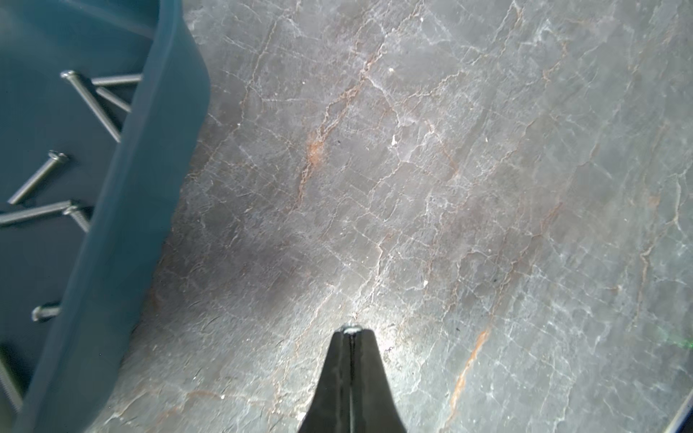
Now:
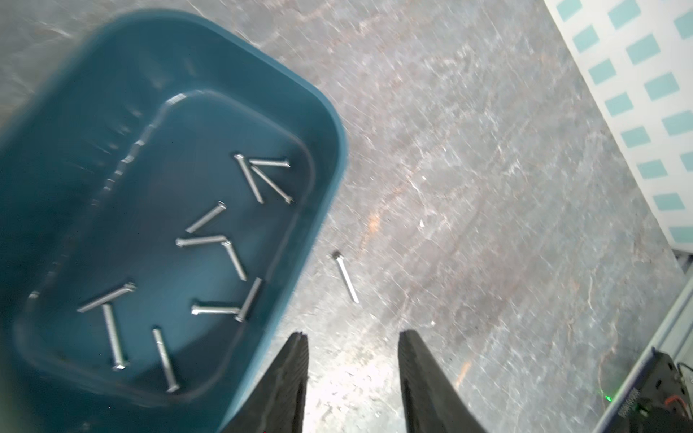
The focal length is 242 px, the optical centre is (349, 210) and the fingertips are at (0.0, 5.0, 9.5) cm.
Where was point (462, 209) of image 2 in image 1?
[459, 109]
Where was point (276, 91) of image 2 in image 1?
out of view
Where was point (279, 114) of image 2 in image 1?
out of view
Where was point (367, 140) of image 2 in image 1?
[289, 24]
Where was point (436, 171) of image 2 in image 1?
[409, 56]
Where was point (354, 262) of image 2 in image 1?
[291, 213]
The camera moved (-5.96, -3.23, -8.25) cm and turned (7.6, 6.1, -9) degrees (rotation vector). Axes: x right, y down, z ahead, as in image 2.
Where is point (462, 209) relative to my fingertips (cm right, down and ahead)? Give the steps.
Same point in image 1: (459, 109)
Lens distortion: small, but non-square pixels can throw off triangulation
Depth ≈ 27.7 cm
Right of the camera = (x − centre x) × depth ÷ focal length = (462 − 349) × 27.7 ÷ 242 = 12.9 cm
Down from the camera = (y − centre y) × depth ÷ focal length = (209 − 210) × 27.7 ÷ 242 = -0.1 cm
Offset = (right, down, depth) − fingertips = (12.9, -0.1, 27.7) − (0.0, 5.0, 9.5) = (12.9, -5.1, 18.2) cm
Between the fingers? no
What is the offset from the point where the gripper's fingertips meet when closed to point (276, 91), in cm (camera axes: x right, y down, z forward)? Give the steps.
Same point in image 1: out of view, so can't triangulate
Depth ≈ 18.4 cm
Right of the camera ≈ -5.5 cm
Down from the camera ≈ -8.5 cm
Offset = (right, down, depth) − fingertips = (-5.5, -8.5, 18.4) − (0.0, 5.0, 9.5) = (-5.5, -13.5, 8.9) cm
Between the fingers? no
